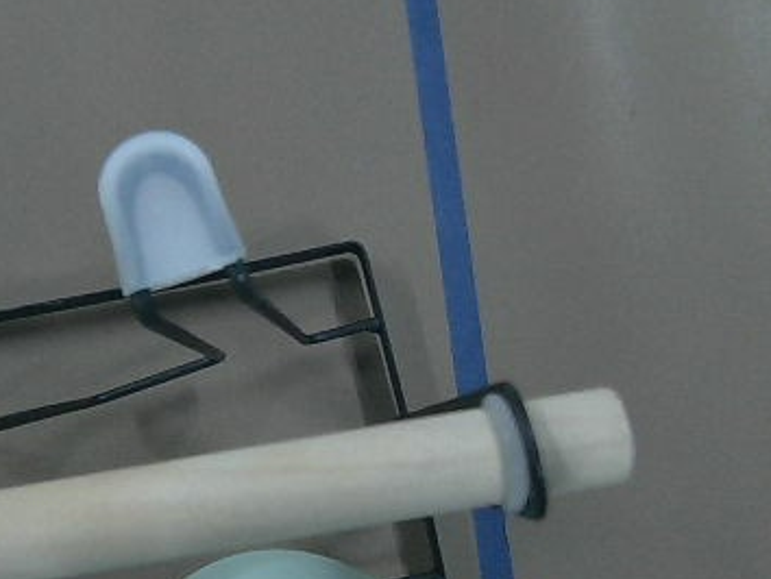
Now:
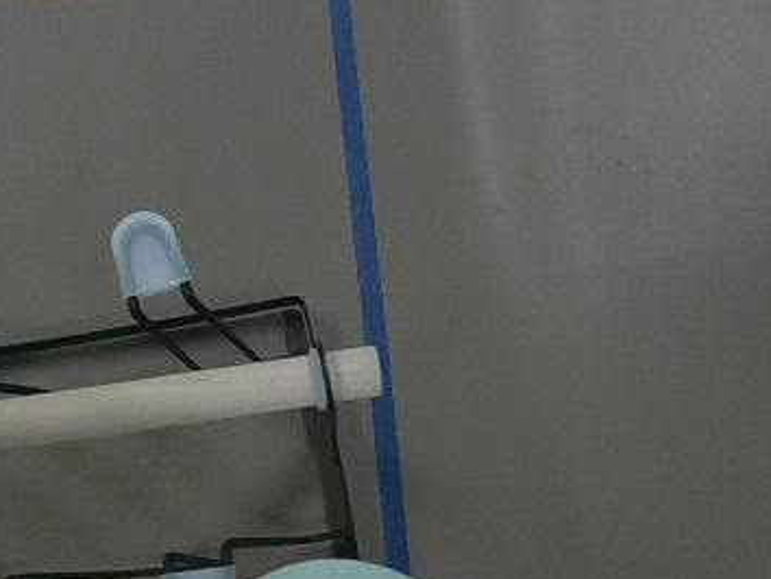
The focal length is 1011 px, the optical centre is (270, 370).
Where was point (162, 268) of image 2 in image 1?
[193, 237]
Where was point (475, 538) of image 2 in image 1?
[604, 575]
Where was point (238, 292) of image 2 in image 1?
[266, 234]
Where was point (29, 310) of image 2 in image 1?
out of view
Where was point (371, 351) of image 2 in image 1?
[603, 404]
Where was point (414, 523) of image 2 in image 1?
[520, 556]
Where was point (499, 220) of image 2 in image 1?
[629, 128]
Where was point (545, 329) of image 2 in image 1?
[695, 281]
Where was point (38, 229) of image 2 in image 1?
out of view
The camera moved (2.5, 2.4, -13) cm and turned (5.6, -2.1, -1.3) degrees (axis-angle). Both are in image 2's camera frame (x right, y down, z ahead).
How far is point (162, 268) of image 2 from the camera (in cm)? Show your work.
In image 1: (193, 237)
Lens distortion: small
With the camera's turn undone = (193, 237) rotated by (-5.6, 2.1, 1.3) degrees = (233, 335)
Disparity in x = 233 − 162 = 71 px
Pixels from centre = 233 − 270 = -37 px
Depth = (focal length × move right − pixels from centre × move ahead) / disparity = (1011 × 2.5 − (-37) × (-13)) / 71 = (2527.5 − 481) / 71 = 2046.5 / 71 = 28.8 cm
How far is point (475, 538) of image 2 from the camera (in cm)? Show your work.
In image 1: (604, 575)
Lens distortion: small
With the camera's turn undone = (604, 575) rotated by (-5.6, 2.1, 1.3) degrees = (649, 692)
Disparity in x = 649 − 475 = 174 px
Pixels from centre = 649 − 270 = 379 px
Depth = (focal length × move right − pixels from centre × move ahead) / disparity = (1011 × 2.5 − 379 × (-13)) / 174 = (2527.5 − (-4927)) / 174 = 7454.5 / 174 = 42.8 cm
